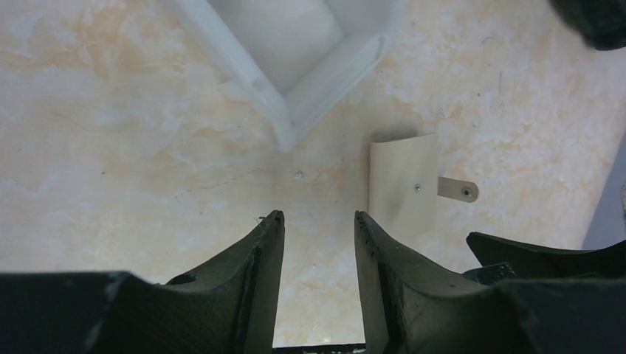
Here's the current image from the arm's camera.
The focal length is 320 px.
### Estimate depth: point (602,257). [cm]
Estimated at 16.6cm.

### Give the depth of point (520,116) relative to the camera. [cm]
About 40.5cm.

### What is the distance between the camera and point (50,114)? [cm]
Maybe 18.8cm.

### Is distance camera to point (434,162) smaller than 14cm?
no

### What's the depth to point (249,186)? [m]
That's 0.256m.

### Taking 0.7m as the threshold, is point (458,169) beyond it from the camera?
no

